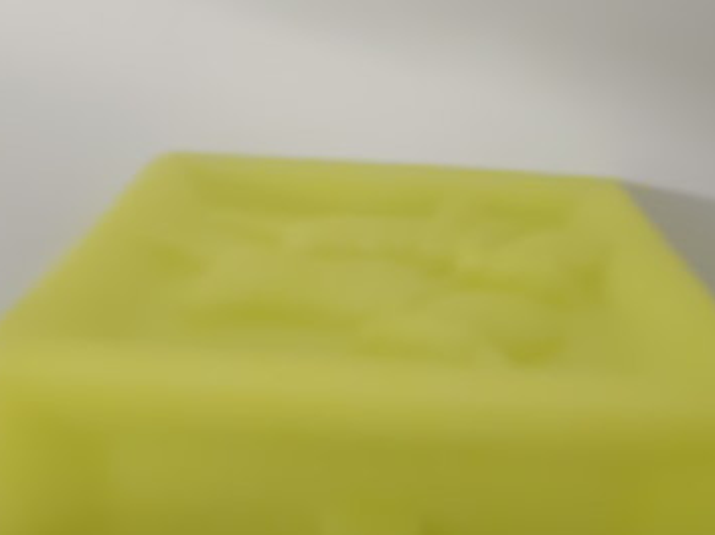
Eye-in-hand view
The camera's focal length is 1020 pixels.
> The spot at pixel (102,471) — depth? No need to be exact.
The spot at pixel (102,471) sits about 72 millimeters away.
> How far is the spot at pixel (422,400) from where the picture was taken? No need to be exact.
Around 71 millimeters.
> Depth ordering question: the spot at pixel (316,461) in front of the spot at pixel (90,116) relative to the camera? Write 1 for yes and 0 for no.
1
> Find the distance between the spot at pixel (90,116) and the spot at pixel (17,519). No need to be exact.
Roughly 53 millimeters in a straight line.
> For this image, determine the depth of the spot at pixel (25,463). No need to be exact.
Roughly 71 millimeters from the viewpoint.
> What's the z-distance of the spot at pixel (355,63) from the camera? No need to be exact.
110 millimeters or so.
